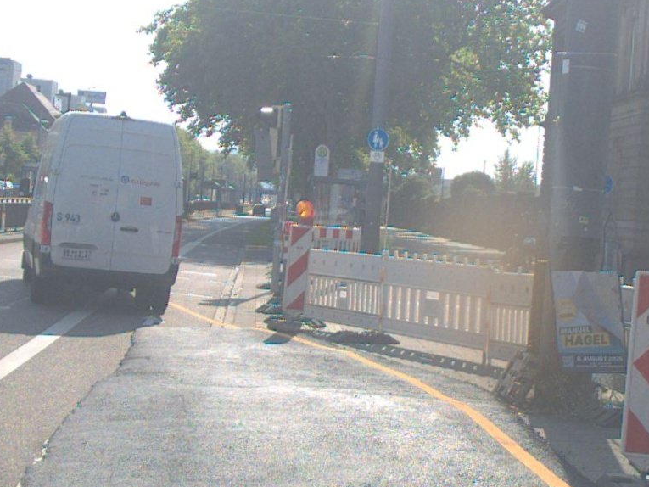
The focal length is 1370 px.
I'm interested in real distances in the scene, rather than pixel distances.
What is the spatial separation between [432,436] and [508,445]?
0.52m

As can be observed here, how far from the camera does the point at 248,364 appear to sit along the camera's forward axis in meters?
13.7

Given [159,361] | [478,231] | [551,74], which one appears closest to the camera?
[159,361]

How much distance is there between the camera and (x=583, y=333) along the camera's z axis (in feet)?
38.0

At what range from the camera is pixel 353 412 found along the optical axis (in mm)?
10283

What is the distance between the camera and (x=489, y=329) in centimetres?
1547

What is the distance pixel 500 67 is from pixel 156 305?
42.6 m

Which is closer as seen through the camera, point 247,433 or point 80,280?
point 247,433

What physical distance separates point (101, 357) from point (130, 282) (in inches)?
169

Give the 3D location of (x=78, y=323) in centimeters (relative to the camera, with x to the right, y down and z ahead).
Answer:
(-317, 98, 1770)

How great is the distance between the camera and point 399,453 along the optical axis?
860 centimetres

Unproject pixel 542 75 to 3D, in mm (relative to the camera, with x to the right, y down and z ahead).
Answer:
(9926, -7293, 62239)

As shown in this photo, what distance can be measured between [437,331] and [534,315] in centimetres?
202

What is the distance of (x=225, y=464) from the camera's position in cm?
841

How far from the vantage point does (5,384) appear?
11889 mm

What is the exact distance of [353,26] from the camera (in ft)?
189

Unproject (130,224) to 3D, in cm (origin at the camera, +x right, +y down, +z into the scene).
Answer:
(-263, -24, 1856)

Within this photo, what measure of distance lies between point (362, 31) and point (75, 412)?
1695 inches

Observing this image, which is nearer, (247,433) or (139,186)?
(247,433)

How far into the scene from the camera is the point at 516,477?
26.4ft

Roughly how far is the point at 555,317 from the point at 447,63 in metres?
45.0

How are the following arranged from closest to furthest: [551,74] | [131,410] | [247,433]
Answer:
[247,433]
[131,410]
[551,74]

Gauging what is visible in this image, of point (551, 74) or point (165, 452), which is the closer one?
point (165, 452)
